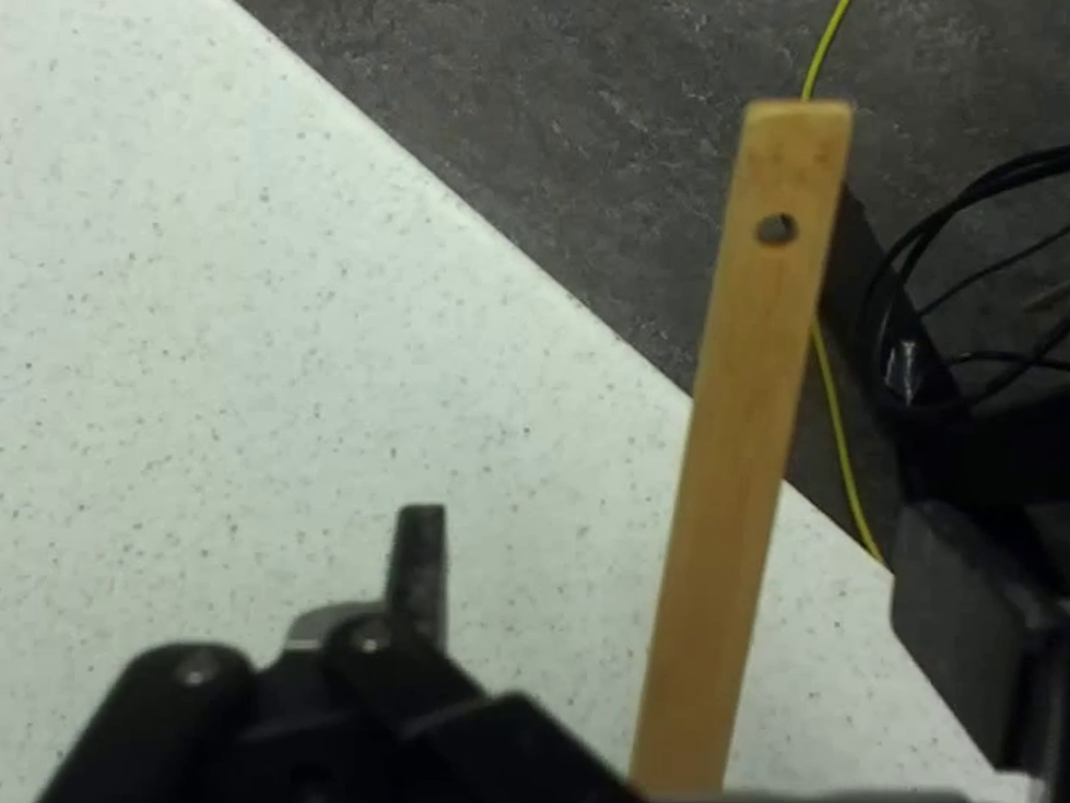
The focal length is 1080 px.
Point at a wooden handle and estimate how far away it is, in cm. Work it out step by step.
Position in the image: (796, 132)
Endpoints: (687, 437), (788, 456)
Size in the image = sqrt((788 - 687)**2 + (456 - 437)**2) = 103 px
Actual size ~ 1.2 cm
Depth = focal length * actual size / size in the image = 1080 * 1.2 / 103 = 12.6 cm
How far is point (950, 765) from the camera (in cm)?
25.7
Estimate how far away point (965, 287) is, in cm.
105.3
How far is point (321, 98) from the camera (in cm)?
30.6
